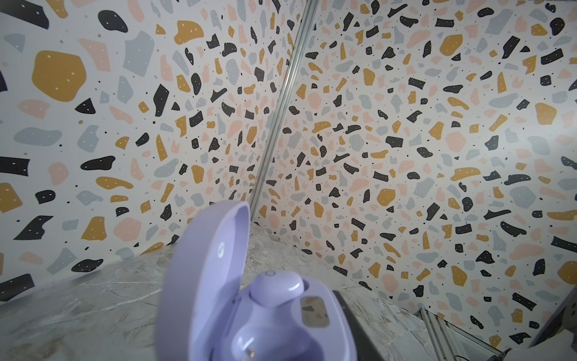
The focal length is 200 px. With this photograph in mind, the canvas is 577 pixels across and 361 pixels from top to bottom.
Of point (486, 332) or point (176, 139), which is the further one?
point (486, 332)

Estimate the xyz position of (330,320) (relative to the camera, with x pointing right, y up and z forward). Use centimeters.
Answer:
(1.6, -4.2, 7.0)

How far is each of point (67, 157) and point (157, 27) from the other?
0.260m

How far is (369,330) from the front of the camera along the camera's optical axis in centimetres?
52.2

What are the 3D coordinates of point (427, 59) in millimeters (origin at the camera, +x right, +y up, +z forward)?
(473, 404, 667)

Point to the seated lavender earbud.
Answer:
(277, 289)

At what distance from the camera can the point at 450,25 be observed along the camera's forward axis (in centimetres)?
64.1

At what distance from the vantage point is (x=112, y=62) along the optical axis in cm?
33.1

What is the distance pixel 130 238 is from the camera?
47.4 cm

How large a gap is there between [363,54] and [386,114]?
221 mm

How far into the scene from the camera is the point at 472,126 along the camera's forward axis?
2.073 ft

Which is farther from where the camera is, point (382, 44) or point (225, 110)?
point (382, 44)

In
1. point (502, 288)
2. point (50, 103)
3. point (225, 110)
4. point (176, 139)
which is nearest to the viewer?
point (50, 103)

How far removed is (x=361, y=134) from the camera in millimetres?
753

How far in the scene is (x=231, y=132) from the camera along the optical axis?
643 millimetres

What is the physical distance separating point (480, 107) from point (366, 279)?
64.5cm

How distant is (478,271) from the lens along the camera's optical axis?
645 millimetres

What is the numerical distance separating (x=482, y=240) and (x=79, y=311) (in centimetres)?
101.1
